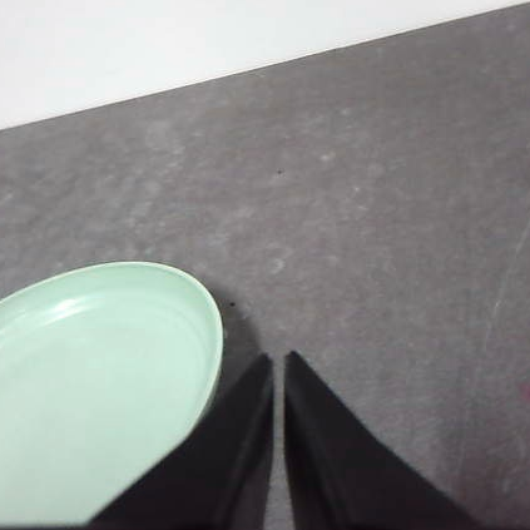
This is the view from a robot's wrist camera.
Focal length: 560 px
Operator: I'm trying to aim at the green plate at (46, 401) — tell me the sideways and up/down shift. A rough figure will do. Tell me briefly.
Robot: Translate 0.13 m to the left and 0.13 m down.
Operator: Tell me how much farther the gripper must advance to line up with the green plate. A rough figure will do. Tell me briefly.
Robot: Around 0.16 m to go.
